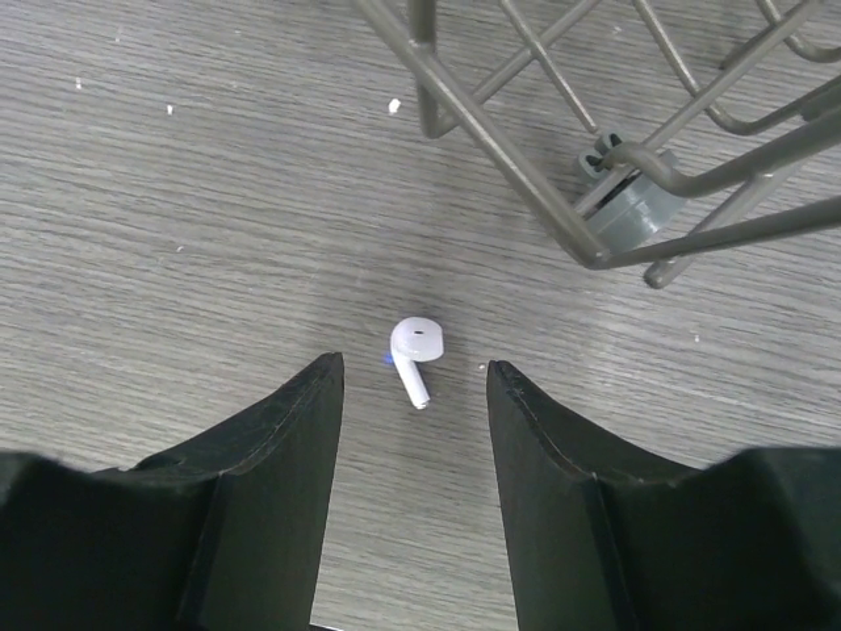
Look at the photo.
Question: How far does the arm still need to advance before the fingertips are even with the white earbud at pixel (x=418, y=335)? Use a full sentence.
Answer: The approach depth from the fingertips to the white earbud at pixel (x=418, y=335) is about 2.2 cm.

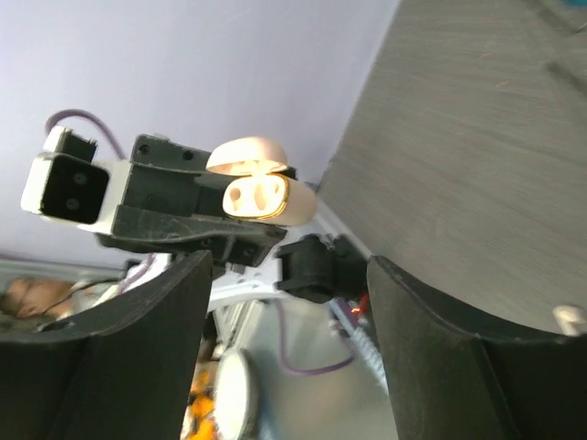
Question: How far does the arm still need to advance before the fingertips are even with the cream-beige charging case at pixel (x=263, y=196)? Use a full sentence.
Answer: The approach depth from the fingertips to the cream-beige charging case at pixel (x=263, y=196) is about 3.8 cm.

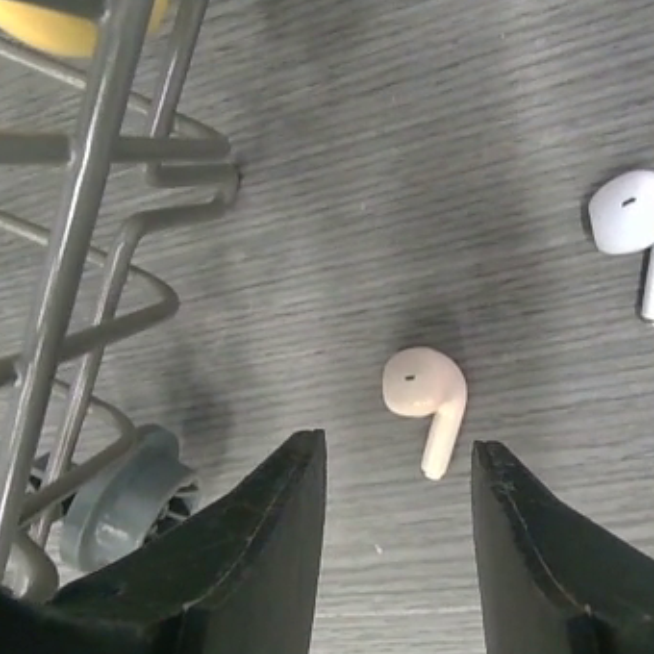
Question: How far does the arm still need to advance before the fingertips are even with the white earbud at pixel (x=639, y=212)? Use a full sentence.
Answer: The approach depth from the fingertips to the white earbud at pixel (x=639, y=212) is about 3.1 cm.

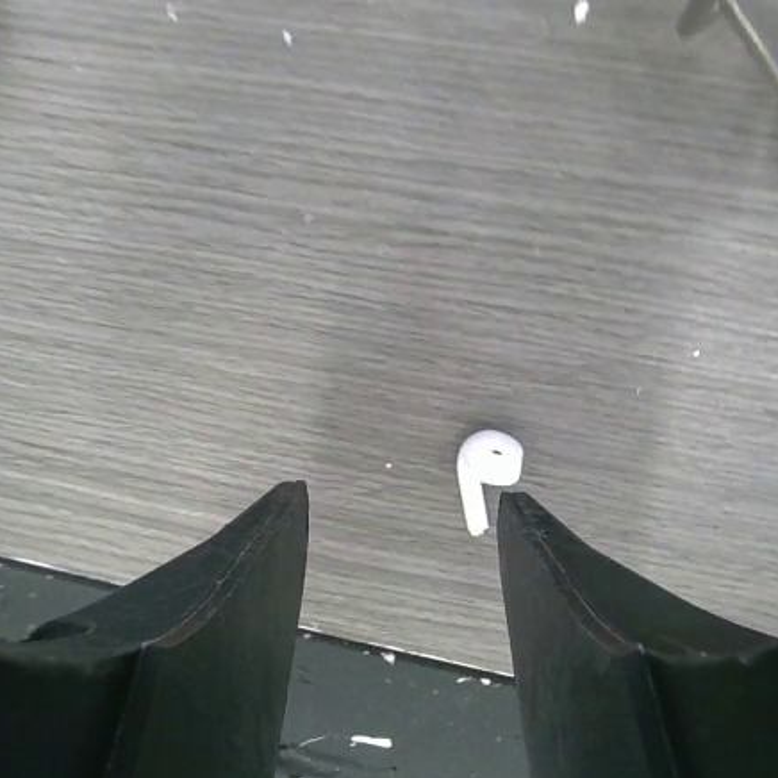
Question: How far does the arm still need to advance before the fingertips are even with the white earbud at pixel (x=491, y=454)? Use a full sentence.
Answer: The approach depth from the fingertips to the white earbud at pixel (x=491, y=454) is about 3.5 cm.

